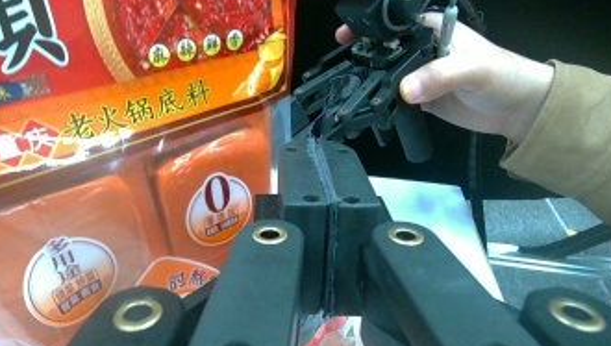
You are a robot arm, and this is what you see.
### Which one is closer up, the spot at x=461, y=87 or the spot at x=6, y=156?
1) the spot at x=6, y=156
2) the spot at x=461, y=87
1

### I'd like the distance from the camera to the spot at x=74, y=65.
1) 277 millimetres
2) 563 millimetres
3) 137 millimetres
3

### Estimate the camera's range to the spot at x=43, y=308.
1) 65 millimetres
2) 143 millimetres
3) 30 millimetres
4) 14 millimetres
2

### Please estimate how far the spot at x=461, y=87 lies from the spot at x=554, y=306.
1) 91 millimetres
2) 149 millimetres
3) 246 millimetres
3

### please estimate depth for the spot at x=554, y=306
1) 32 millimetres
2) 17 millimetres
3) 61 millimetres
3

